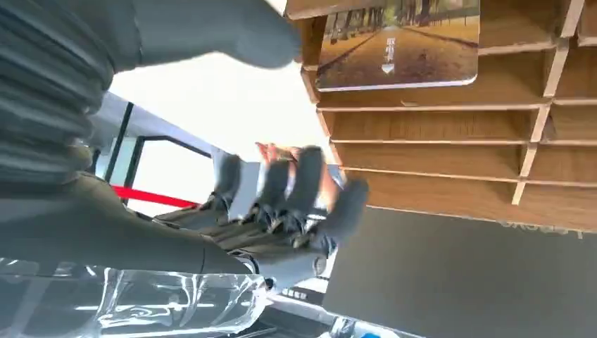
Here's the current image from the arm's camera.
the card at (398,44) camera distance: 11 cm
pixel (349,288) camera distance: 29 cm
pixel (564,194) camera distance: 17 cm
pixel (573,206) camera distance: 17 cm
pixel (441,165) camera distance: 18 cm
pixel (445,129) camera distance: 16 cm
